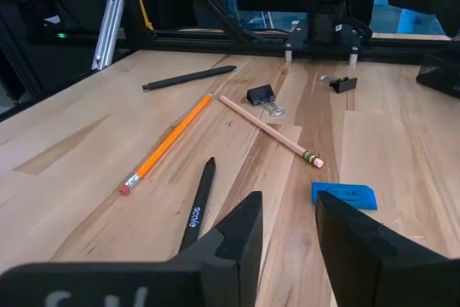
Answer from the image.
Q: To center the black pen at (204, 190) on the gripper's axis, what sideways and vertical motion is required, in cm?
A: Left 6.2 centimeters and down 5.1 centimeters
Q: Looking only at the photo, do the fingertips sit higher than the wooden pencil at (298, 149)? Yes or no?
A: No
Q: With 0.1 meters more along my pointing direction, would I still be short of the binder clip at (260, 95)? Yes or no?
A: Yes
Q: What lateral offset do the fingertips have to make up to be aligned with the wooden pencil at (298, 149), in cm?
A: Right 1.9 centimeters
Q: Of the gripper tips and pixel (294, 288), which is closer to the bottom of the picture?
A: Pixel (294, 288)
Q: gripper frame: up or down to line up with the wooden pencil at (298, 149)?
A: Down
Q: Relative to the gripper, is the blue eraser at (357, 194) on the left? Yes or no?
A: No
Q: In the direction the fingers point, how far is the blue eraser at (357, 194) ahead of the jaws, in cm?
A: 9.3 centimeters
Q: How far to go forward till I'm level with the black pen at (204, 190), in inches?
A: 4.0 inches
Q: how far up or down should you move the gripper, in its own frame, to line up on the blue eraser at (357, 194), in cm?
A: Down 4.9 centimeters
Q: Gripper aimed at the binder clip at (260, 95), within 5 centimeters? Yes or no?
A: Yes
